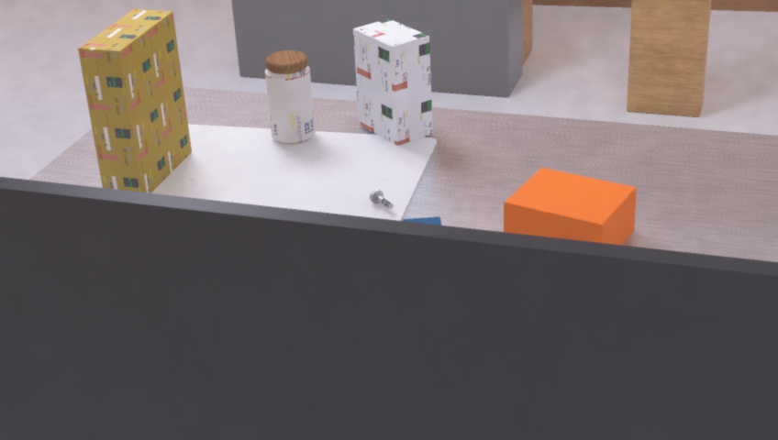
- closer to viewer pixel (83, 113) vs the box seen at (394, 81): The box seen at (394, 81)
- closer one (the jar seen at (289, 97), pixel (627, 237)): Pixel (627, 237)
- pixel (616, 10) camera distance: 4.23 meters
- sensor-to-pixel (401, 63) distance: 1.75 meters
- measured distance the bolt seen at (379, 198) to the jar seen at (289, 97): 0.25 meters
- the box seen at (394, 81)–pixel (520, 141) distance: 0.21 meters
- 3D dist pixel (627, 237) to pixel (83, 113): 2.46 meters
